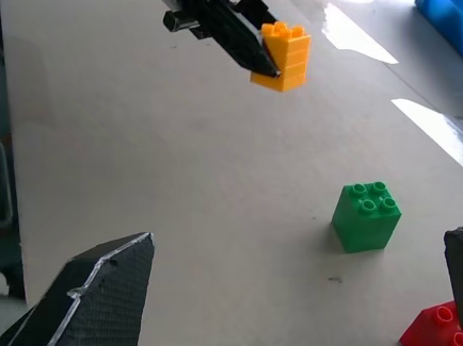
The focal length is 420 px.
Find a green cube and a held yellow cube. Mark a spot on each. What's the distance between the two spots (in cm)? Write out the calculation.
Green cube: at (366, 217), depth ≈ 26.9 cm
Held yellow cube: at (284, 55), depth ≈ 28.4 cm
Offset in the image plane ≈ 12.1 cm
Depth offset = 28.4 − 26.9 = 1.5 cm
Straight-line distance = √(offset in the image plane² + depth offset²) = √(12.1² + 1.5²) = 12.2 cm
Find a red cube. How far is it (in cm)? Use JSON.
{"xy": [442, 345], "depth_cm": 21.7}
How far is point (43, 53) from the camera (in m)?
0.41
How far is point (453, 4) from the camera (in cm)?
51.2
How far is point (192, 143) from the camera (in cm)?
35.0
